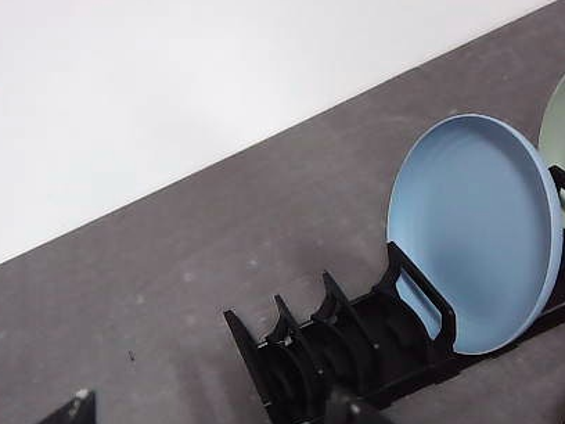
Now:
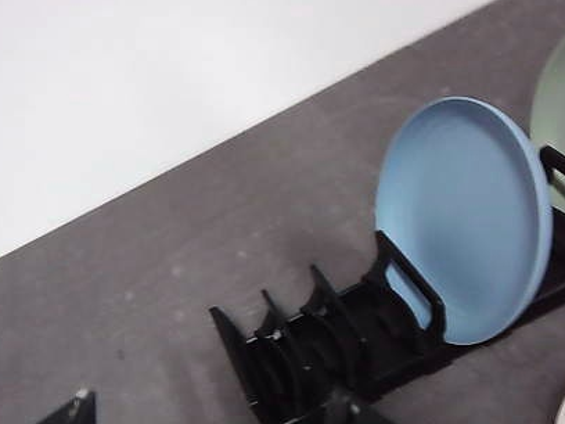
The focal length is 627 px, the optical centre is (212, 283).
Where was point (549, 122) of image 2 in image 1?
[556, 144]
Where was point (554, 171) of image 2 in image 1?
[562, 191]
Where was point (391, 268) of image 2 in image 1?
[401, 279]
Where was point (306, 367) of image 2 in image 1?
[319, 371]
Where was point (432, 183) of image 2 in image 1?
[445, 198]
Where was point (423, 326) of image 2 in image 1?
[432, 336]
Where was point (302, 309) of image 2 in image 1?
[313, 317]
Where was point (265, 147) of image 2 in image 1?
[276, 160]
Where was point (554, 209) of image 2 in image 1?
[563, 227]
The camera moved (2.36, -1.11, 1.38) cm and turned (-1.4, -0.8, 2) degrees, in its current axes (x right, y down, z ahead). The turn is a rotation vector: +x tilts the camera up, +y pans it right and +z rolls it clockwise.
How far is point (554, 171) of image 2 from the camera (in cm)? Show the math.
In image 1: (562, 191)
Lens distortion: small
With the camera's turn undone = (562, 191) rotated by (1.4, 0.8, -2) degrees = (571, 162)
Parallax in x = 571 − 554 = 17 px
Pixels from centre = 571 − 212 = 359 px
Depth = (focal length × move right − pixels from centre × move ahead) / parallax = (627 × 2.36 − 359 × 1.38) / 17 = (1479.72 − 495.42) / 17 = 984.3 / 17 = 57.9 cm
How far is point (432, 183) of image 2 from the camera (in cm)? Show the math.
In image 1: (445, 198)
Lens distortion: small
With the camera's turn undone = (445, 198) rotated by (1.4, 0.8, -2) degrees = (453, 174)
Parallax in x = 453 − 432 = 21 px
Pixels from centre = 453 − 212 = 241 px
Depth = (focal length × move right − pixels from centre × move ahead) / parallax = (627 × 2.36 − 241 × 1.38) / 21 = (1479.72 − 332.58) / 21 = 1147.14 / 21 = 54.6 cm
